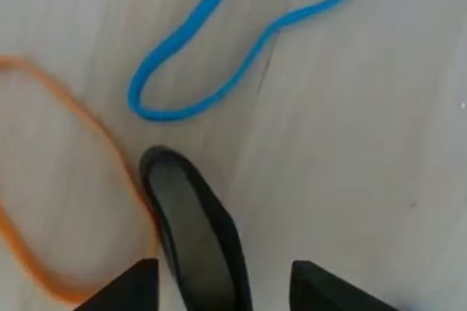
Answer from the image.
How far sideways must you move the gripper to be aligned with the small black clip, in mm? Positive means right.
-5
What distance along the pointing axis separates the jaws from the small black clip, in mm?
22
